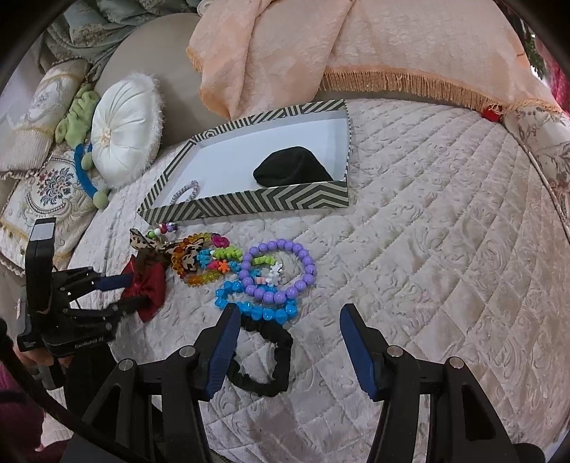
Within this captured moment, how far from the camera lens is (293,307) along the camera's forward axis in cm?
16.1

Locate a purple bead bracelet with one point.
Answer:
(281,271)

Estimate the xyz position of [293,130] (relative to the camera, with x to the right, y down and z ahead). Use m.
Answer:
(0.011, -0.210, 0.336)

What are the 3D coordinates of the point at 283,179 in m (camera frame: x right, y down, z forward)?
(-0.003, -0.078, 0.224)

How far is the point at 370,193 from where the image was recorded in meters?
0.21

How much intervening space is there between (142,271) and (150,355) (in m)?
0.10

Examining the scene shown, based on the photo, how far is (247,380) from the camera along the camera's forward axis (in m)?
0.13

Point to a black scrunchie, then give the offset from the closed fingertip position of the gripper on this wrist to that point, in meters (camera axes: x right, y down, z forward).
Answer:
(270,360), offset (-0.013, 0.044, 0.022)

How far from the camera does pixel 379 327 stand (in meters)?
0.14

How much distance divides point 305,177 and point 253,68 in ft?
1.28

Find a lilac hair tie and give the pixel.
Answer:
[185, 191]

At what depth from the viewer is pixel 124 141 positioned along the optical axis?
43.8 centimetres

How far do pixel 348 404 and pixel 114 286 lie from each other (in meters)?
0.28

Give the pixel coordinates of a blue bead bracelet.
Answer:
(257, 310)

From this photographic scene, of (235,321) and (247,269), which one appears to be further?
(247,269)

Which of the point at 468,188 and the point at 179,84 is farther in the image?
the point at 179,84

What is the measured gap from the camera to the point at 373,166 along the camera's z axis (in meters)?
0.24

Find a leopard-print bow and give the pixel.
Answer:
[142, 242]

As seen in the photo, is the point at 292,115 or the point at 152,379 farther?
the point at 292,115

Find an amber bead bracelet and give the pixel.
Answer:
(200, 271)

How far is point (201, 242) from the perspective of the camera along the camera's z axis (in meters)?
0.23

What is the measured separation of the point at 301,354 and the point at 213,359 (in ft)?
0.30

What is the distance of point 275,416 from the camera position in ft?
0.42
